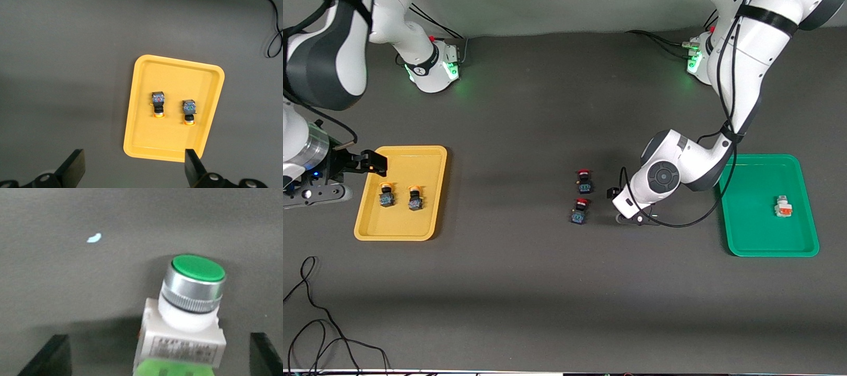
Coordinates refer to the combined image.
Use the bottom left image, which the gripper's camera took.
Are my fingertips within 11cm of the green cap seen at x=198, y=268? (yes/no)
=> Yes.
